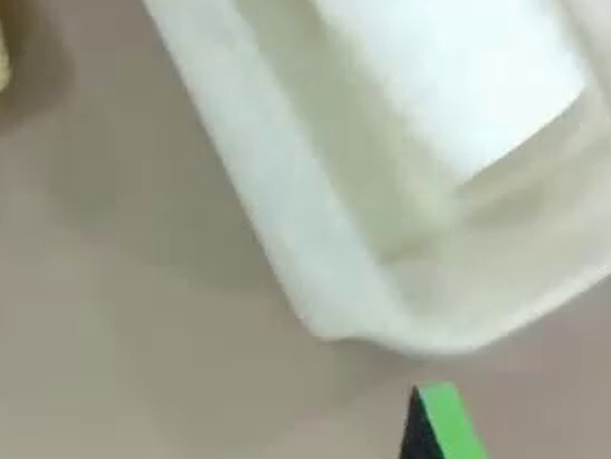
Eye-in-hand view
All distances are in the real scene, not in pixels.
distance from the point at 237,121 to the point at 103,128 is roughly 0.098 m
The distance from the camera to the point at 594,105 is 0.411 m.
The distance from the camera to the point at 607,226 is 0.313 m.
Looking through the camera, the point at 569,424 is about 0.411 m away.
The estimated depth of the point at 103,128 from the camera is 0.376 m.
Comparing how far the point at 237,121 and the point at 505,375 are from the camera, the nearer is the point at 237,121.
